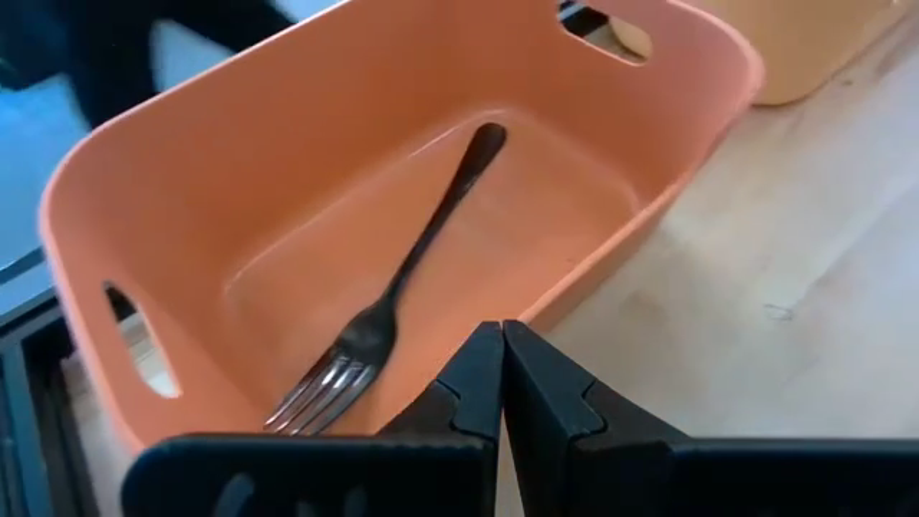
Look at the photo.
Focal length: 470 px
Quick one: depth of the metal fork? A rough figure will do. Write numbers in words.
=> eighteen centimetres
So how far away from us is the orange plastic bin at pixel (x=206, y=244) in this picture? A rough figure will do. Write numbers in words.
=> twenty centimetres
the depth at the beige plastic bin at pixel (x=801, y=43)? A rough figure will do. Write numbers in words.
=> twenty centimetres
